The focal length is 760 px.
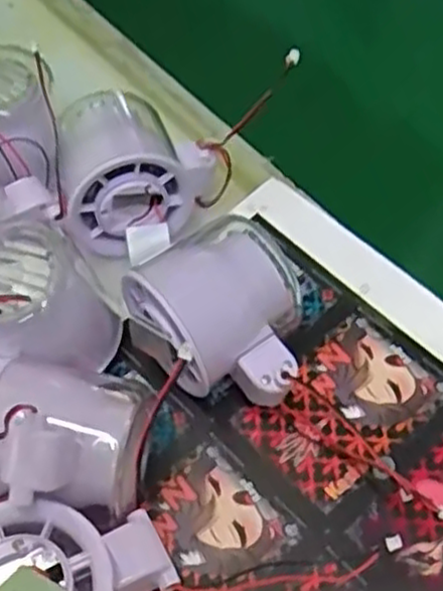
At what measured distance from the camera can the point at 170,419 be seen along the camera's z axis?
1.057 ft

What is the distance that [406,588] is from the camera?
278 millimetres

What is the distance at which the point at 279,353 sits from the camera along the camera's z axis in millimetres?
303

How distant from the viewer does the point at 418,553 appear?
28.5 cm

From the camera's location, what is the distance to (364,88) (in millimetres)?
751

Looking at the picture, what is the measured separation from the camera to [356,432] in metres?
0.318

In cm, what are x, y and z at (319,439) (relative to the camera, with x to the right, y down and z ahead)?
(4.1, 6.1, 31.6)

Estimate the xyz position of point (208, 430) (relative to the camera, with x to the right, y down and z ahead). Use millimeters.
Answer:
(-5, 58, 319)

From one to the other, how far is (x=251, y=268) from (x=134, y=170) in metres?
0.075

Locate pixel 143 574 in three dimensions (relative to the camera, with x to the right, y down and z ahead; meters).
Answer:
(-0.027, 0.095, 0.249)

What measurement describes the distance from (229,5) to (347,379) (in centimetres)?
59.1

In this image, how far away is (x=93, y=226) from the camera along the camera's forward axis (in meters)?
0.371

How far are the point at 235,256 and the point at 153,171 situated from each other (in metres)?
0.067

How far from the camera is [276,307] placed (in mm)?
319

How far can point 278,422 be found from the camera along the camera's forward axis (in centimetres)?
32.0

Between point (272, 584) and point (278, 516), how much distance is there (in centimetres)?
2.7
